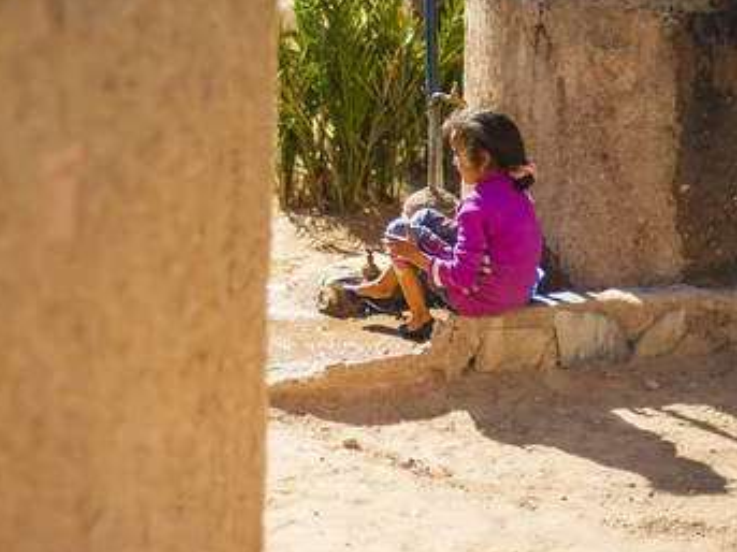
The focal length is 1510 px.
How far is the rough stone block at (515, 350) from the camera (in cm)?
420.3
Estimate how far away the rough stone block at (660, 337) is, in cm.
430.9
